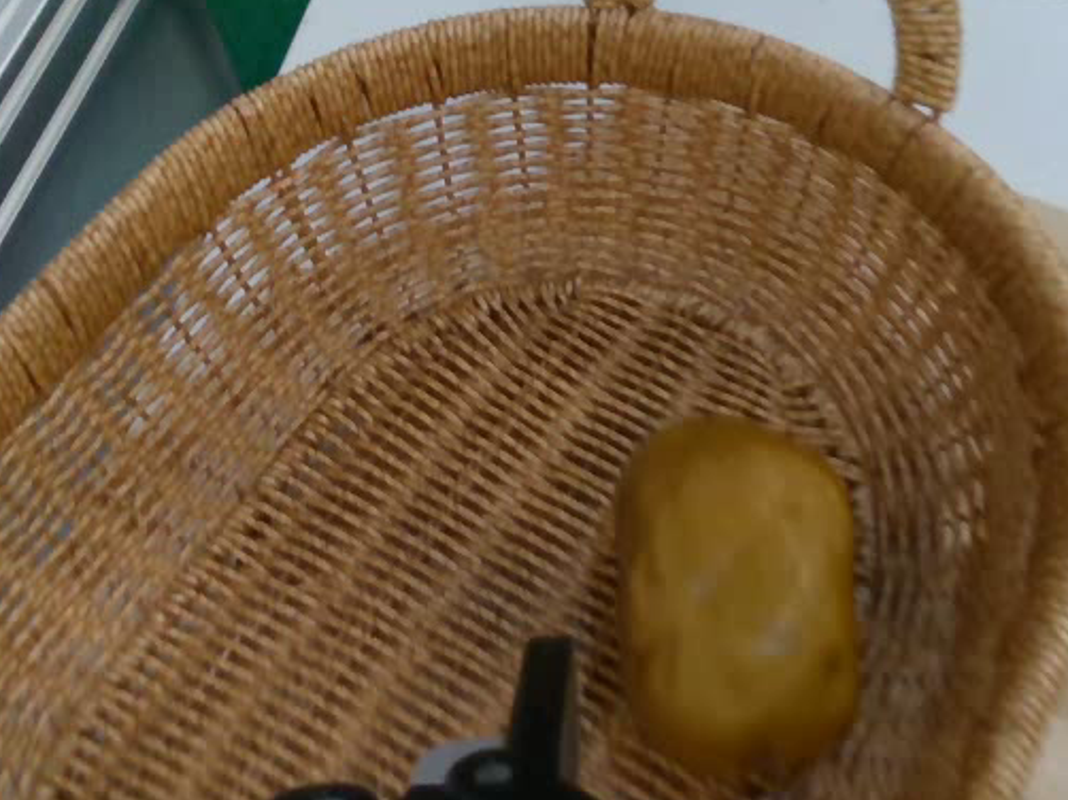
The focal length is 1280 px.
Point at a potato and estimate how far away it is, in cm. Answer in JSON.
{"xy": [741, 594], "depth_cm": 28.9}
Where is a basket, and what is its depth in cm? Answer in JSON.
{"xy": [256, 494], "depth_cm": 37.1}
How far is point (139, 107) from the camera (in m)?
0.669
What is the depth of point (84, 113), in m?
0.612
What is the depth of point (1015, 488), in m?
0.314
